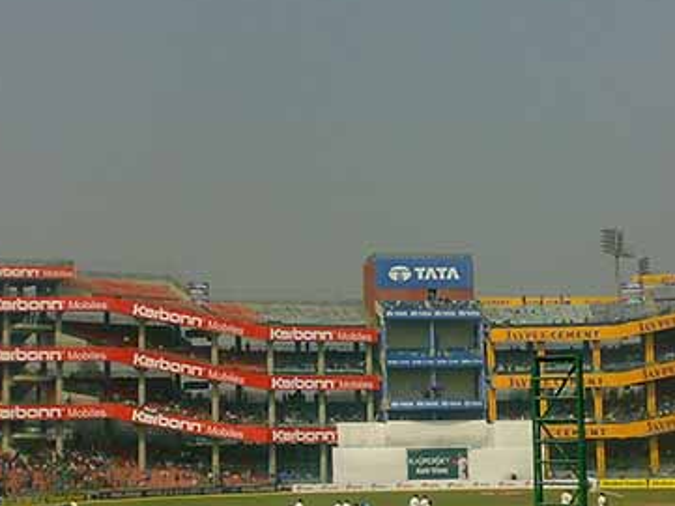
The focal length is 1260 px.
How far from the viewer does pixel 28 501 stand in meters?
73.8

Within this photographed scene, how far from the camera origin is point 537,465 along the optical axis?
75.2ft

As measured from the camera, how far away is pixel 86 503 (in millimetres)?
72973

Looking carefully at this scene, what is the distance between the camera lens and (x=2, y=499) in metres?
73.0

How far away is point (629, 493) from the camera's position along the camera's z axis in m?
80.2

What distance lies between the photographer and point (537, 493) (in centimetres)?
2333

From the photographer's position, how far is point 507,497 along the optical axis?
7622cm

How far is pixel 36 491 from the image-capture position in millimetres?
77736

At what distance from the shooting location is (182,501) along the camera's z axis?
75818 mm
